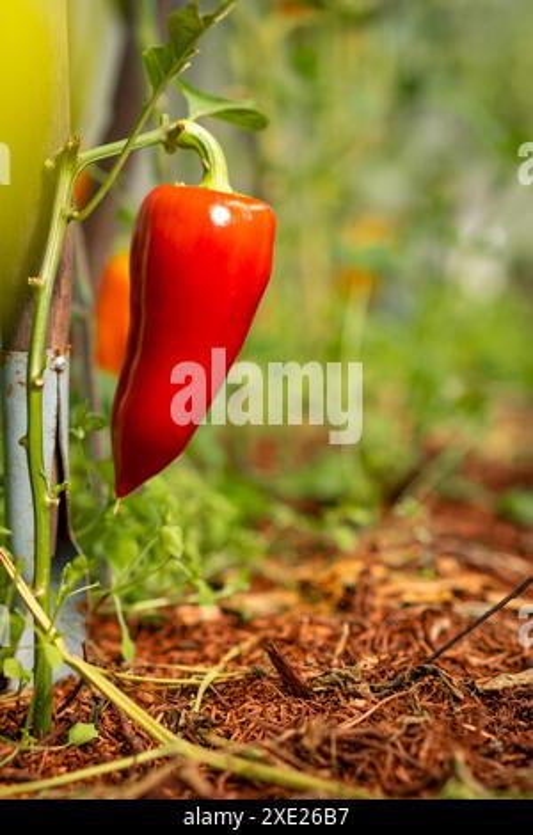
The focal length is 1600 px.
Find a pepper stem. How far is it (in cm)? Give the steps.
Position in the image: (206, 155)
Endpoints: (185, 119), (230, 192)
Size in pixels = √((230 - 185)² + (192 - 119)²) = 86 px
Real size ≈ 3.2 cm
Distance from the camera = focal length × real size / size in pixels = 1600 × 3.2 / 86 = 59.5 cm
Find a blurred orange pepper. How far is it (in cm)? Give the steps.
Position in the image: (112, 315)
Endpoints: (109, 372), (119, 253)
Size in pixels = √((119 - 109)² + (372 - 253)²) = 119 px
Real size ≈ 6.3 cm
Distance from the camera = focal length × real size / size in pixels = 1600 × 6.3 / 119 = 84.7 cm
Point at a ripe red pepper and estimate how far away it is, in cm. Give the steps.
Position in the image: (183, 311)
Endpoints: (123, 496), (219, 180)
Size in pixels = √((219 - 123)² + (496 - 180)²) = 330 px
Real size ≈ 12.5 cm
Distance from the camera = focal length × real size / size in pixels = 1600 × 12.5 / 330 = 60.6 cm
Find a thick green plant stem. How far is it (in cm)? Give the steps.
Position in the image: (38, 425)
Endpoints: (38, 729), (70, 143)
Size in pixels = √((70 - 38)² + (729 - 143)²) = 587 px
Real size ≈ 20.7 cm
Distance from the camera = focal length × real size / size in pixels = 1600 × 20.7 / 587 = 56.4 cm
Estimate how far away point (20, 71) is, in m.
0.576
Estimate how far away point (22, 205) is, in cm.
58.3
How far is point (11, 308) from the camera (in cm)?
60.0
